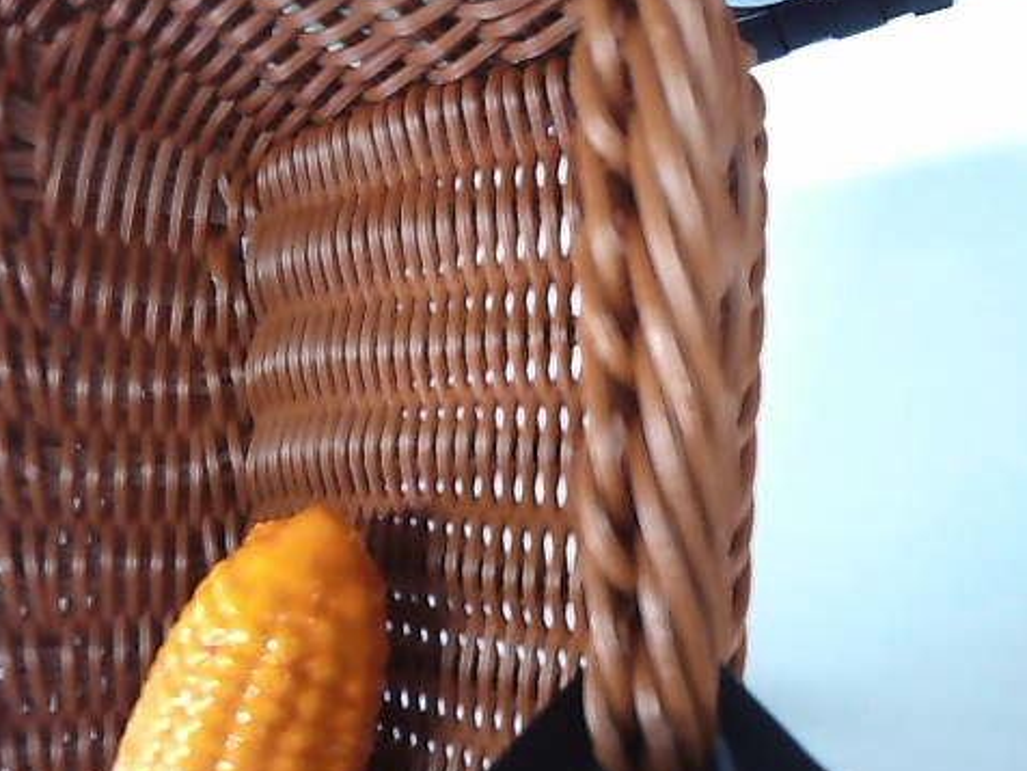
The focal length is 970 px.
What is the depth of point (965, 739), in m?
0.296
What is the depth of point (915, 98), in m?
0.396
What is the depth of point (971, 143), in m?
0.374
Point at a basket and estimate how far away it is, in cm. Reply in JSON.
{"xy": [393, 247], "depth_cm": 21.9}
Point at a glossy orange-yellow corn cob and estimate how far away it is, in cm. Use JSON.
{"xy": [244, 744], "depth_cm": 18.9}
